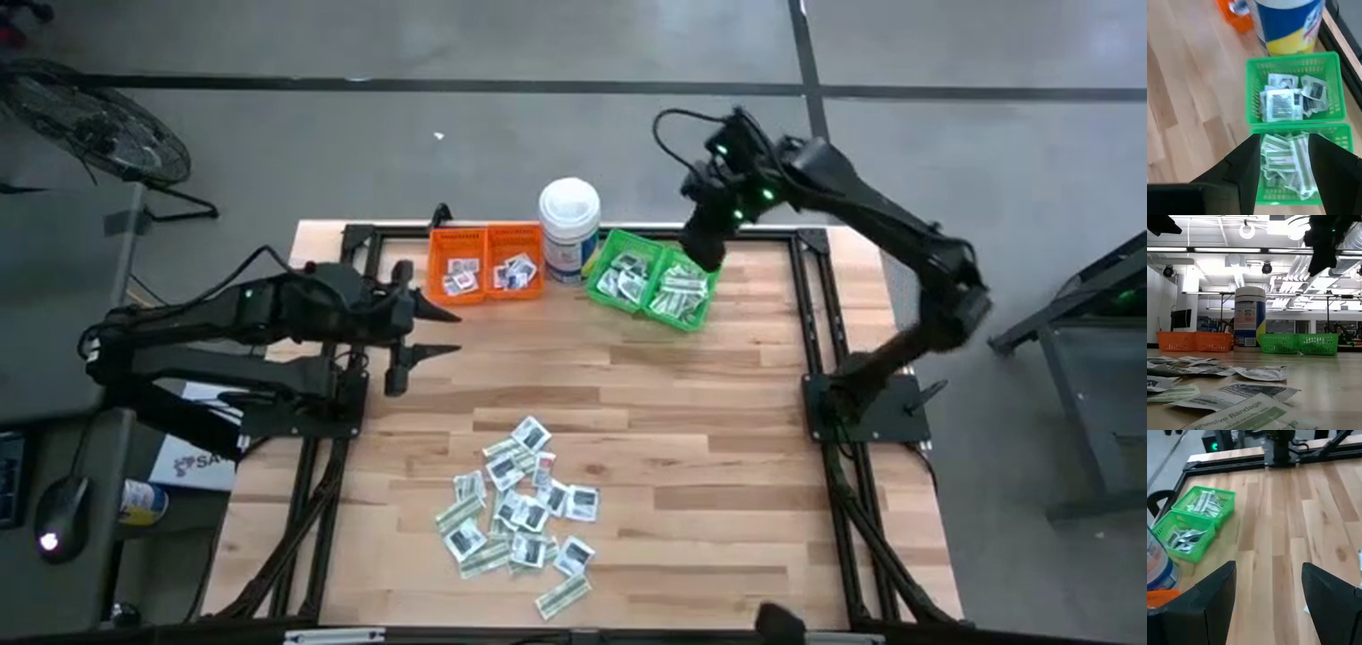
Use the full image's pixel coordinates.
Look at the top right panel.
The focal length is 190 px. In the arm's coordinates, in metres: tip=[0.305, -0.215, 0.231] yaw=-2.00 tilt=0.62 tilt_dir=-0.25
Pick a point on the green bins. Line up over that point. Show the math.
Green bins: pixel (1337, 66)
Going straight down, the gripper lands at: (1291, 149)
Error right in the image ≈ 0.075 m
Error up in the image ≈ 0.129 m
Image right, in the arm's axes = (cos(yaw), sin(yaw)) = (cos(-2.00), sin(-2.00)) = (-0.416, -0.909)
Image up, in the arm's axes = (-sin(yaw), cos(yaw)) = (0.909, -0.416)
Move = error right × image right + error up × image up = 0.075 × (-0.416, -0.909) + 0.129 × (0.909, -0.416) = (0.086, -0.122) m
Goal = tip + move = (0.305, -0.215) + (0.086, -0.122) = (0.391, -0.337) m
Distance to move = √(0.086² + (-0.122)²) = 0.149 m
Lined up before moving (within 0.02 m)? 0.149 ≥ 0.02, so no
